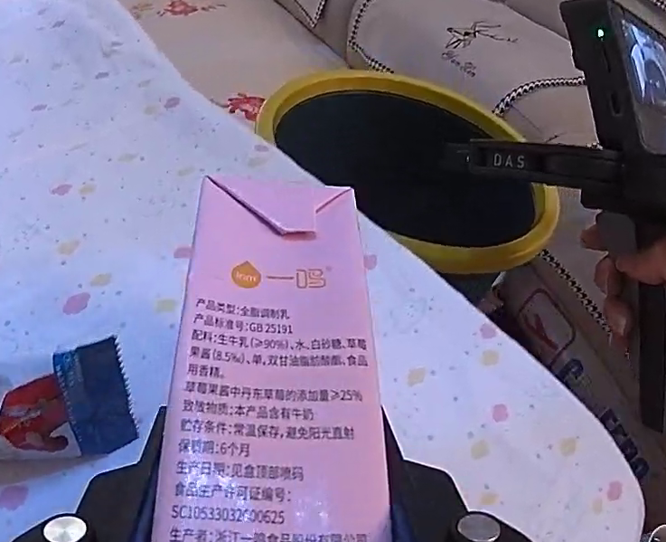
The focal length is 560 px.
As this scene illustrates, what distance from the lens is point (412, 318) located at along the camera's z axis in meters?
0.231

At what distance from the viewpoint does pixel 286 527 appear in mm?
87

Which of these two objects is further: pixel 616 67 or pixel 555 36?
pixel 555 36

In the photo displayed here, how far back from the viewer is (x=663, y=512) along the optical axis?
831mm

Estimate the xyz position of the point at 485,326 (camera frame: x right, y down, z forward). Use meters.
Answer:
(0.067, 0.023, 0.237)

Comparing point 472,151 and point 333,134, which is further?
point 333,134

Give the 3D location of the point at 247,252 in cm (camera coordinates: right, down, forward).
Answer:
(-2.0, -0.4, 12.7)

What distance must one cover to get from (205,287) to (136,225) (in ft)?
0.423

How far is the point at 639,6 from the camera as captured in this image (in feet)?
4.236

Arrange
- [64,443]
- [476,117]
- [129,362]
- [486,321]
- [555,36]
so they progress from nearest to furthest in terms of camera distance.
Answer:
[64,443] → [129,362] → [486,321] → [476,117] → [555,36]

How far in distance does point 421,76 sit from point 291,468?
4.210ft

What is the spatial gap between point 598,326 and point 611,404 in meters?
0.161

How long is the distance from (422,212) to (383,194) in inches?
1.66

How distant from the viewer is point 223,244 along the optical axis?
0.127 meters

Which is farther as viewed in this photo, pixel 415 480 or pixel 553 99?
pixel 553 99

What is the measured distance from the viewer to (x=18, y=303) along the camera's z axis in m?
0.190

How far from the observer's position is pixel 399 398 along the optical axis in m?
0.202

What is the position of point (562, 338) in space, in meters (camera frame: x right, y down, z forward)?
(0.469, 0.132, 1.065)

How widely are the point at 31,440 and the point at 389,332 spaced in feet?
0.459

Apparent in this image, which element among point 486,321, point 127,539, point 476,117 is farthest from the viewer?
point 476,117

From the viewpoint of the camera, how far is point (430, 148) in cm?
50.8

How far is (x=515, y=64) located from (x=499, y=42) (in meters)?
0.098

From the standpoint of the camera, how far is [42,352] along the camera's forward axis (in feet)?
0.589
